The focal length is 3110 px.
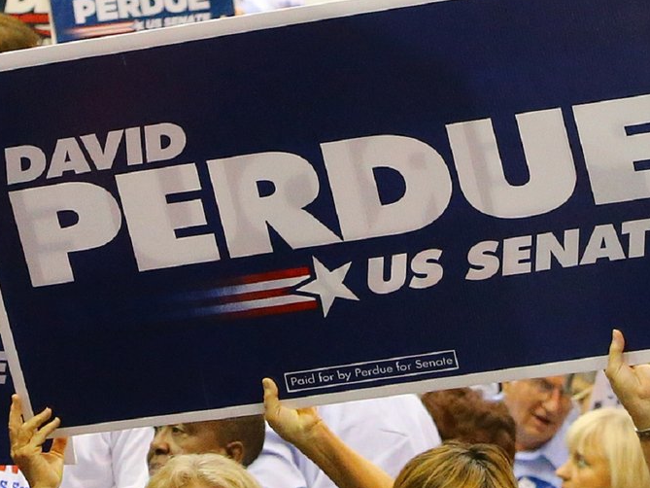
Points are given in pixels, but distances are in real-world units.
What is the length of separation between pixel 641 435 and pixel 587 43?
65cm

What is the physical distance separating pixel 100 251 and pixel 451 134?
2.31 ft

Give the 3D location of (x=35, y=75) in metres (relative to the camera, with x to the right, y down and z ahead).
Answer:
(-0.51, -0.30, 5.47)

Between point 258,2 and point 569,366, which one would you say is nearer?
point 569,366

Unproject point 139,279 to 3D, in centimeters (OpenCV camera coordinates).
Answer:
(-33, 6, 558)

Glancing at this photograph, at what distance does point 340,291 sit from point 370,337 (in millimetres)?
98

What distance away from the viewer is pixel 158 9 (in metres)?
10.1

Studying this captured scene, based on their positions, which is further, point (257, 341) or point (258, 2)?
point (258, 2)

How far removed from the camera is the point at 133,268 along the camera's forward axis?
5.57 m

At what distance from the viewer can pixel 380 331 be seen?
5476mm

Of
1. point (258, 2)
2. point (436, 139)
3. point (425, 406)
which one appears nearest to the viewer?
point (436, 139)

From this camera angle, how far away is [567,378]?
9.09 meters

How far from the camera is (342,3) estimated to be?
5.24 m

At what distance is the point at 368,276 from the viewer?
17.9 feet

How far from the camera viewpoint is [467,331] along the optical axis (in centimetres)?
541

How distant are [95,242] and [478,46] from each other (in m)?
0.83

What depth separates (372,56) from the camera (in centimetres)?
529

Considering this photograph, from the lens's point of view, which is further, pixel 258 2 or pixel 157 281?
pixel 258 2

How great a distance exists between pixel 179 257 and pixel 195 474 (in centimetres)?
78

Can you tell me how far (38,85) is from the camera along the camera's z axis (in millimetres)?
5473

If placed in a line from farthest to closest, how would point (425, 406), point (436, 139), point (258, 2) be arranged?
point (258, 2) → point (425, 406) → point (436, 139)

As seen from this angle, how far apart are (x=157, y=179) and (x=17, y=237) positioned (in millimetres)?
300

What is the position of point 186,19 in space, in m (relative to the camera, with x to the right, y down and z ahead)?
(-0.45, -0.72, 10.07)
